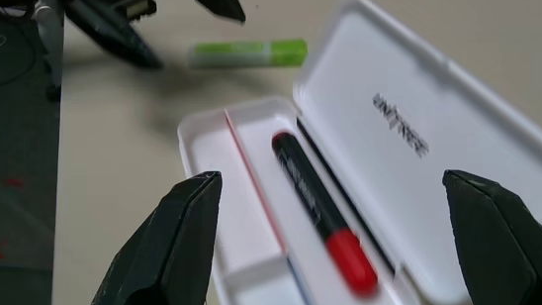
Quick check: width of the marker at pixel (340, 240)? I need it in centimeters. About 1.5 centimeters.
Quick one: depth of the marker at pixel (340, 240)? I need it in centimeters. Maybe 20.6 centimeters.
